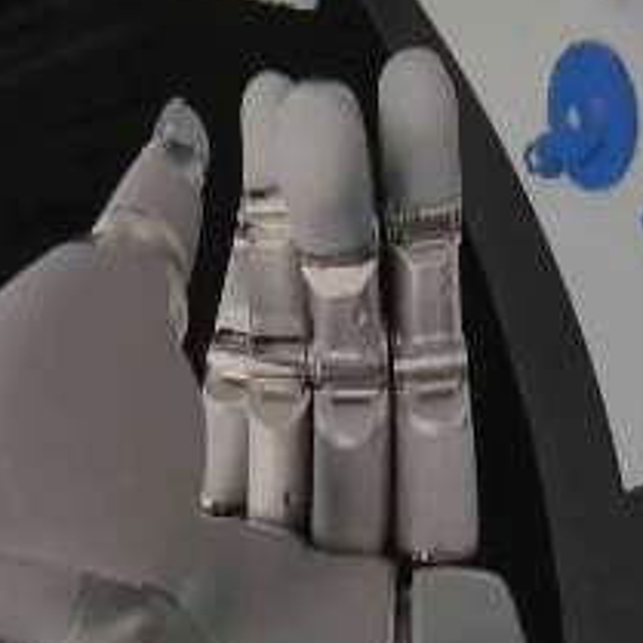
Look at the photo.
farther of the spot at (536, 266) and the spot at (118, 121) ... the spot at (118, 121)
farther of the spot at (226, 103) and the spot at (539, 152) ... the spot at (226, 103)
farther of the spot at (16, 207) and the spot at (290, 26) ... the spot at (290, 26)
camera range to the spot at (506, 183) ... 31.2 centimetres
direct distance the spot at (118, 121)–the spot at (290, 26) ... 43.5 centimetres
